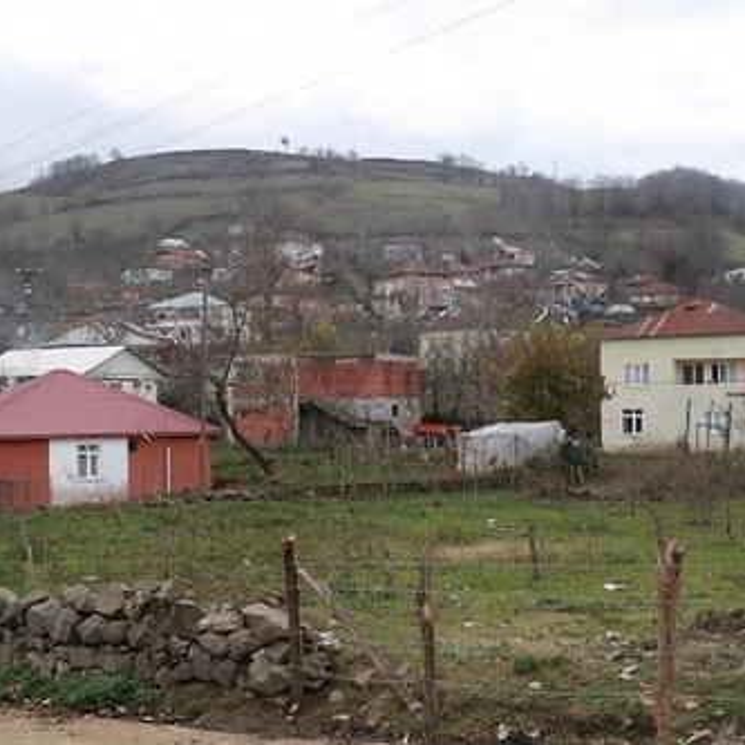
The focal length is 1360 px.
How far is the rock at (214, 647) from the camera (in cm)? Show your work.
Opposite edges: (197, 644), (229, 644)
Actual size ≈ 31.3 cm
Size in pixels = 229 − 197 = 32 px
Depth = focal length × actual size / size in pixels = 1360 × 31.3 / 32 = 1330.2 cm
